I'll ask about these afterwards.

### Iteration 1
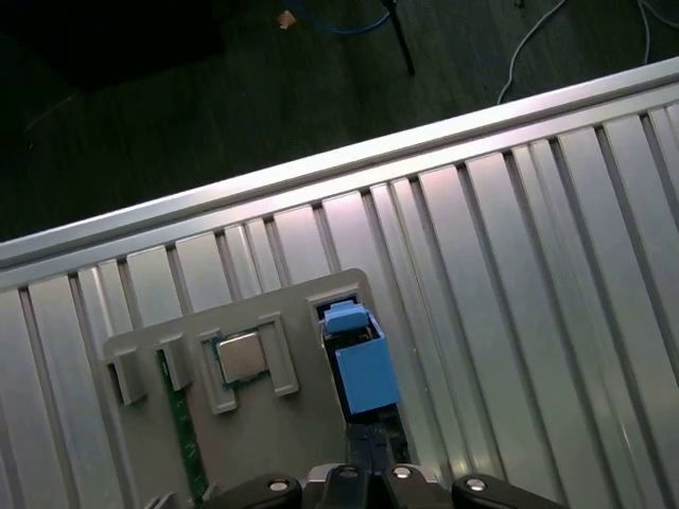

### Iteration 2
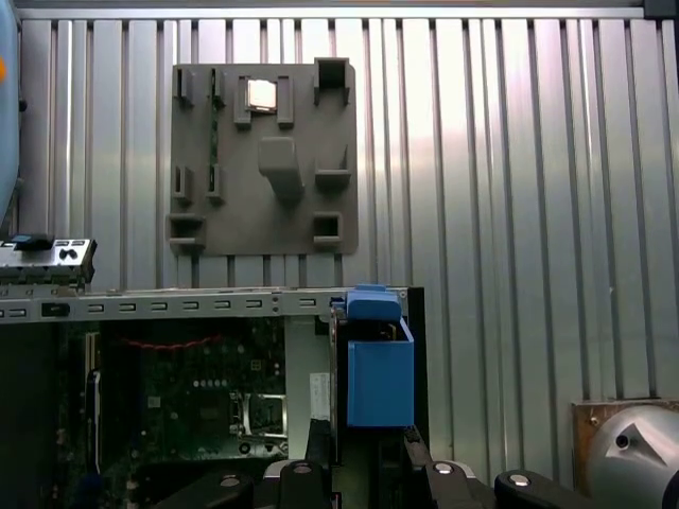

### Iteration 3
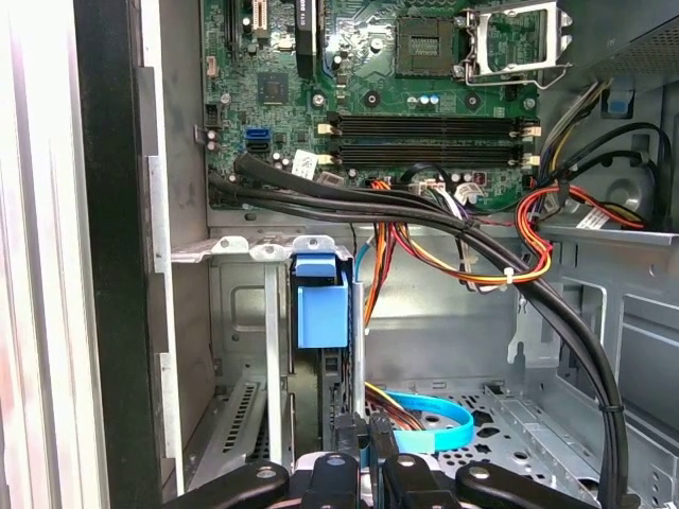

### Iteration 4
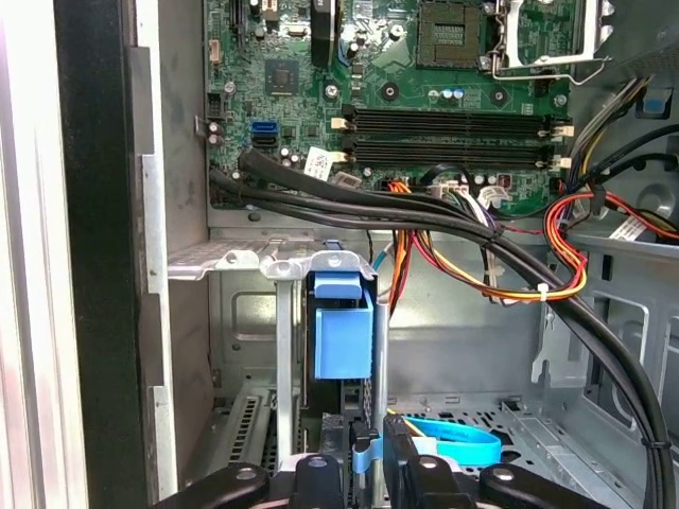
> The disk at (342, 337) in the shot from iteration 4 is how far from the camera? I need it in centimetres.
I'd say 15.3 centimetres.

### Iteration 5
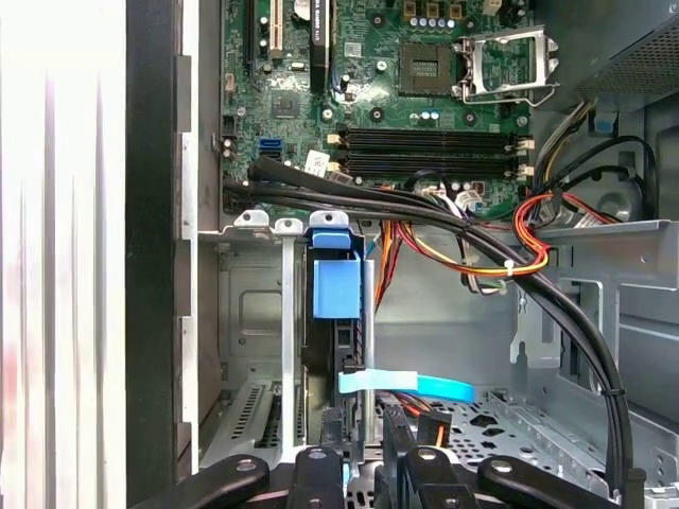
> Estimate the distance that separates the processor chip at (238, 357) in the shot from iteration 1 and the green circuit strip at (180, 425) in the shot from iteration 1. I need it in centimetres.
6.0 centimetres

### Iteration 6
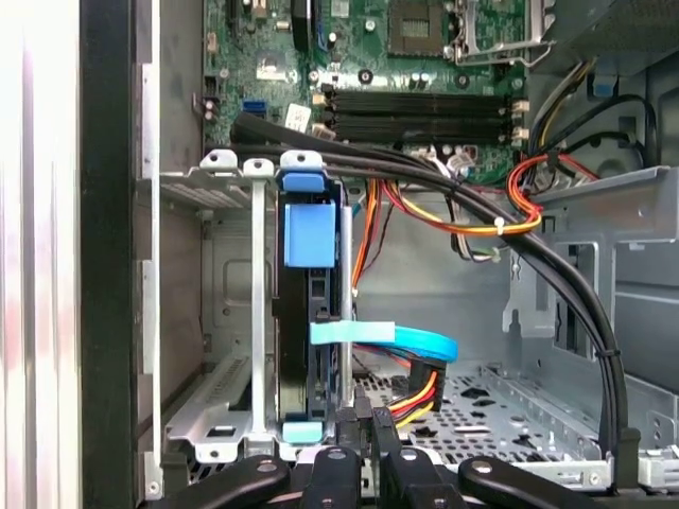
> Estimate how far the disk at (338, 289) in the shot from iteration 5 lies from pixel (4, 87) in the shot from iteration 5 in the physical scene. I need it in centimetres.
Somewhere around 33.5 centimetres.
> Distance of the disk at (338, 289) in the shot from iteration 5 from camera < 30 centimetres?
Yes.
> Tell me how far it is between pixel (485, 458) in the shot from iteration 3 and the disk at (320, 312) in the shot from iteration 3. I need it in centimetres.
~15.8 centimetres
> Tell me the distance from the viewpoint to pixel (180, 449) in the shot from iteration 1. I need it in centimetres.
28.6 centimetres.
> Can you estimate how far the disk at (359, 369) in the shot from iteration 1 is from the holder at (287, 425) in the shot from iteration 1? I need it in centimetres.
It's about 17.2 centimetres.
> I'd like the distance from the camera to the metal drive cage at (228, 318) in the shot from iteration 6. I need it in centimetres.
About 32.7 centimetres from the camera.
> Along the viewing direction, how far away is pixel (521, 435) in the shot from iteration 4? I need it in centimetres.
About 28.5 centimetres.
